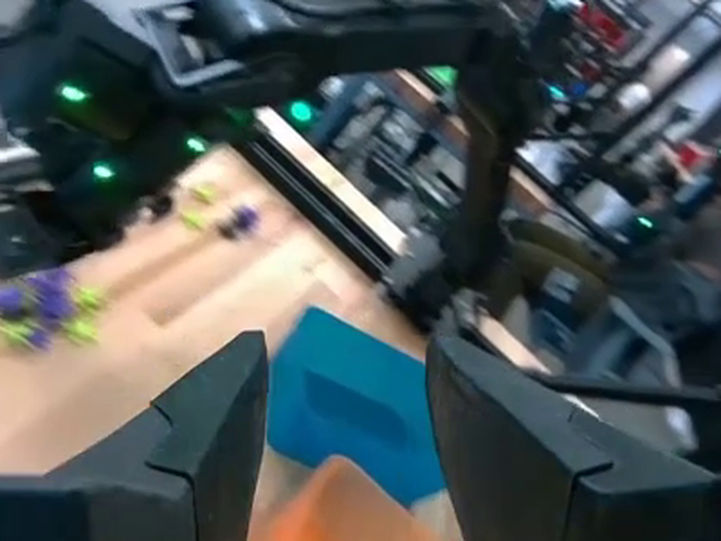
The separation between the fingertips and the orange bin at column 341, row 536 measures 40.1 centimetres.
